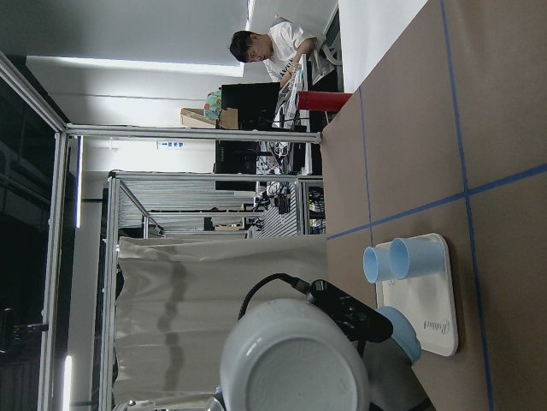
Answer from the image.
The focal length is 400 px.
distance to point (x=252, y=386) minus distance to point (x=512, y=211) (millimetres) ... -261
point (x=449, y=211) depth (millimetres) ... 712
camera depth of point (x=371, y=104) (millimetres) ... 1052
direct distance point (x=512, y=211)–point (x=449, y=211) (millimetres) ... 149
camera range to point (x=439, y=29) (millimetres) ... 741
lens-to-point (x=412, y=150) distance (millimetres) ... 841
